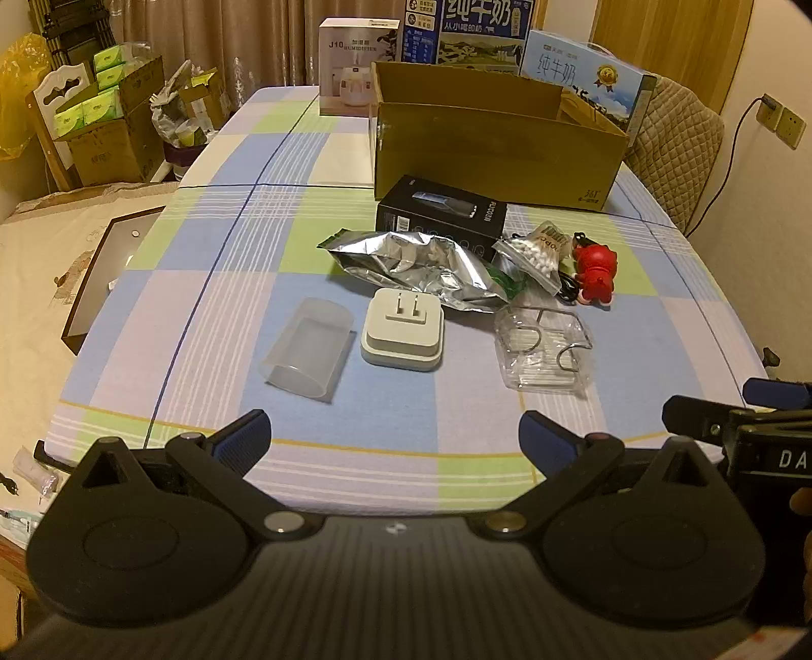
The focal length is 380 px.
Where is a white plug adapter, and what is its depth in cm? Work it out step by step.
Pixel: (403, 330)
Opposite edges: (363, 323), (443, 335)
Size in pixels = √((443 − 363)² + (335 − 323)²) = 81 px
Physical size ≈ 6.2 cm
Depth = focal length × physical size ÷ size in pixels = 380 × 6.2 ÷ 81 = 29.1 cm
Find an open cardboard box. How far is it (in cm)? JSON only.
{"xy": [487, 153], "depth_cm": 40.8}
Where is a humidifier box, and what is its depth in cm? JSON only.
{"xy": [354, 66], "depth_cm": 54.4}
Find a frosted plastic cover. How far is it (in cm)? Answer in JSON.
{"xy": [309, 348], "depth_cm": 27.7}
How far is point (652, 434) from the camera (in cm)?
26.8
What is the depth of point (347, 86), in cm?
57.5
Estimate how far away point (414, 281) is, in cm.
33.5
